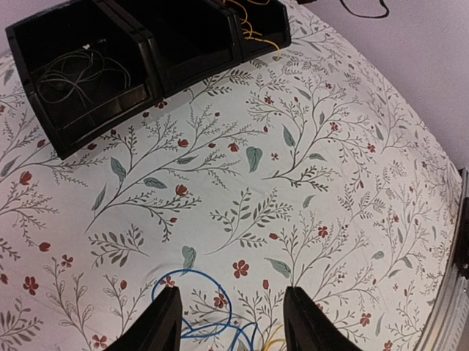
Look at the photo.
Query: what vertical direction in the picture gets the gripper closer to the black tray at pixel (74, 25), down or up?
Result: Up
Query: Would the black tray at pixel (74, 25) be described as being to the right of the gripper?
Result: No
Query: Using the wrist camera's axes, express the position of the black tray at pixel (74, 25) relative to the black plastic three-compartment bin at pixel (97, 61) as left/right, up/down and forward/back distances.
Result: Left 2.5cm, then up 4.3cm, then back 3.4cm
